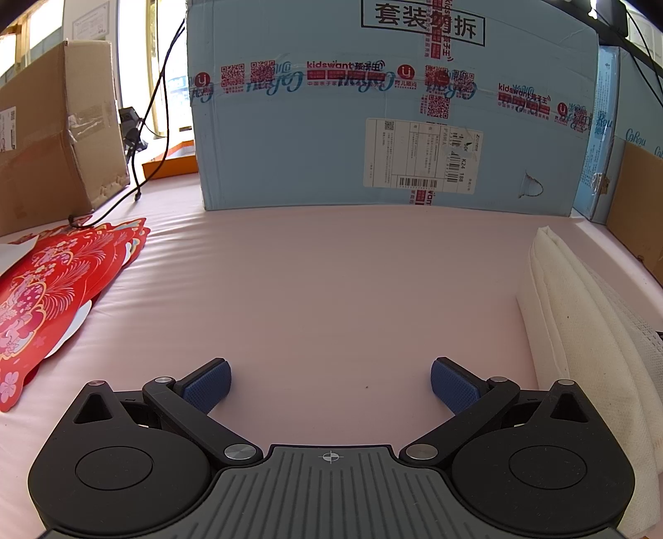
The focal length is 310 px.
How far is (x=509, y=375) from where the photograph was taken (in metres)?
0.147

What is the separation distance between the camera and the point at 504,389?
0.080 meters

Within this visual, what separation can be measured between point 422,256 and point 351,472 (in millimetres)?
212

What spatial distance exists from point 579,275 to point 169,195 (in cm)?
45.5

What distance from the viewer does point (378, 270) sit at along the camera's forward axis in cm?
22.8

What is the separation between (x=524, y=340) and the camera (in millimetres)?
167

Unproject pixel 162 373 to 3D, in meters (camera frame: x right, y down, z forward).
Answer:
(-0.095, 0.049, 0.149)

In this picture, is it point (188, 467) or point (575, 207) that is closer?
point (188, 467)

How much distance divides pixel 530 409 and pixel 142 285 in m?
0.259

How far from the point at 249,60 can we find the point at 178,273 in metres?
0.210

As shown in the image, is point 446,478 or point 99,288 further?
point 99,288

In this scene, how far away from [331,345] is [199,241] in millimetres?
174

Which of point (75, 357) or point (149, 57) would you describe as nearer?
point (75, 357)

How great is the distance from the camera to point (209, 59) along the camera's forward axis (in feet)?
0.734

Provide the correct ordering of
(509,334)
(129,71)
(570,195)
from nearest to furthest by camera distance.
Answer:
(509,334) < (570,195) < (129,71)

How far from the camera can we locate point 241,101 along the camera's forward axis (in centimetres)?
25.5

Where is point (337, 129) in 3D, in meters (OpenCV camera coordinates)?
(0.005, -0.154, 0.279)

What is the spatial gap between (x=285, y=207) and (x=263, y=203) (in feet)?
0.081

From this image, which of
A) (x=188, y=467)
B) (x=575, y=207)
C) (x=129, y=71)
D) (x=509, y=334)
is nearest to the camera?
(x=188, y=467)

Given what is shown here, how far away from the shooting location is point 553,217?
32.8 centimetres

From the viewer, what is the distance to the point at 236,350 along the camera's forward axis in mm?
166

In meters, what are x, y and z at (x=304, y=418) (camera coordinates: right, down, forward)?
(-0.013, 0.061, 0.133)

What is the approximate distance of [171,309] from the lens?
0.193m
